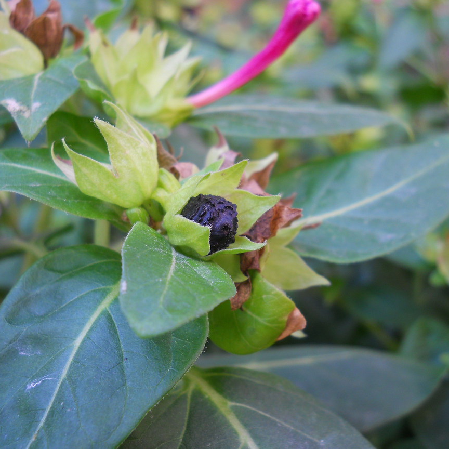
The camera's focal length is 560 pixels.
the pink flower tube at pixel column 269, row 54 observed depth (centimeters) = 9
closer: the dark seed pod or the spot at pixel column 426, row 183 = dark seed pod
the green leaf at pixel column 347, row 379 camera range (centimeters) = 11
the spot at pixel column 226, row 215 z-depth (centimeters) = 7
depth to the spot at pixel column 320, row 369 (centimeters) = 11
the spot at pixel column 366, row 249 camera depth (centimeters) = 9
